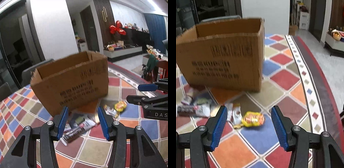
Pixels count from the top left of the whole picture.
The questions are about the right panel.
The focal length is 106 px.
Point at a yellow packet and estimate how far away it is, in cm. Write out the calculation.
Pixel: (253, 118)
Edge pixels: (241, 119), (264, 119)
Span in the image = 264 - 241 = 23 px
Real span ≈ 4.6 cm
Distance = focal length · real span / span in the image = 106 · 4.6 / 23 = 21.2 cm
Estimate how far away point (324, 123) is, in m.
0.179
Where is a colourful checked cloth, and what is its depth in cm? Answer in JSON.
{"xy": [240, 150], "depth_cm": 16.8}
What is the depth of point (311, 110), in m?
0.211
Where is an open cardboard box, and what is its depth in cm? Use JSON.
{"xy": [221, 57], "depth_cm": 20.3}
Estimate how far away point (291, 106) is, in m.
0.229
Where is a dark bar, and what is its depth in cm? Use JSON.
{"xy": [184, 109], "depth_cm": 22.1}
